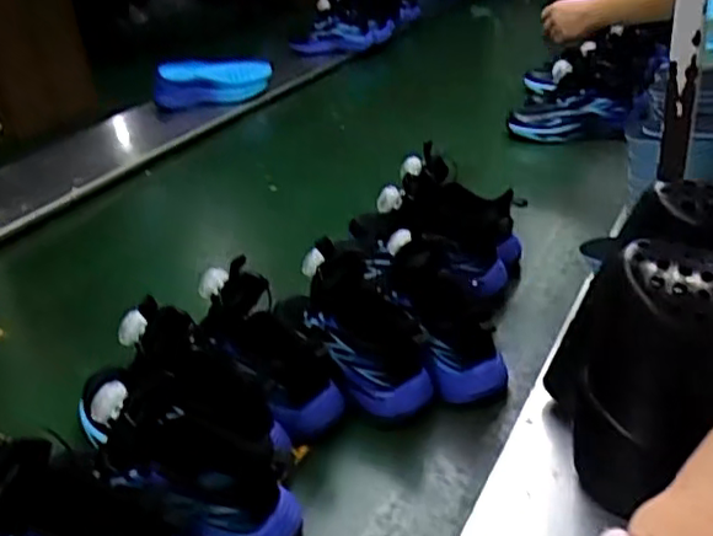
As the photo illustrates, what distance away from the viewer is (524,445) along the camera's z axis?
0.617 metres

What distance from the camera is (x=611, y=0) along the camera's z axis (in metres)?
1.188

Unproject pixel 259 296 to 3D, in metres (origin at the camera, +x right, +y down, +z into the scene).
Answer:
(-0.088, 0.026, 0.696)

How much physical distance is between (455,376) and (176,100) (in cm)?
97.2

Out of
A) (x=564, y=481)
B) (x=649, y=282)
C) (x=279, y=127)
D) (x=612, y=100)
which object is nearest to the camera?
(x=649, y=282)

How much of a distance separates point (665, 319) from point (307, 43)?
55.04 inches

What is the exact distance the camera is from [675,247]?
475 mm

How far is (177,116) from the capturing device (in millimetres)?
1471

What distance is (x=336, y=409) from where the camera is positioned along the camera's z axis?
65.2cm

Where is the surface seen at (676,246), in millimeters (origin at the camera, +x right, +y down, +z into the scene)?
(200, -13, 475)

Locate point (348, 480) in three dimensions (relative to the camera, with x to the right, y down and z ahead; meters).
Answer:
(-0.007, 0.178, 0.639)

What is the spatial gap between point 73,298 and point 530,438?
0.786m

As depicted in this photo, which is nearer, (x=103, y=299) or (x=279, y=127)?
(x=103, y=299)

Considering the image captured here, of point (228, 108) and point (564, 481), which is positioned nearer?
point (564, 481)

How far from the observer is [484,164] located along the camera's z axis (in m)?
1.320

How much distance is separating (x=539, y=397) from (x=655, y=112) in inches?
12.61

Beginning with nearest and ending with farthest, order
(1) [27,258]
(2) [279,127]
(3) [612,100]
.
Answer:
(1) [27,258]
(3) [612,100]
(2) [279,127]

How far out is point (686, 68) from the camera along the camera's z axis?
0.556 meters

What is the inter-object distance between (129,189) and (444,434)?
75.2 cm

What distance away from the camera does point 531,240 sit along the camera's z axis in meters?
0.955

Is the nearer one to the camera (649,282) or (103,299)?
(649,282)

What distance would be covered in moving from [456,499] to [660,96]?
17.99 inches

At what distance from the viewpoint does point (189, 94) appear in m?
1.448
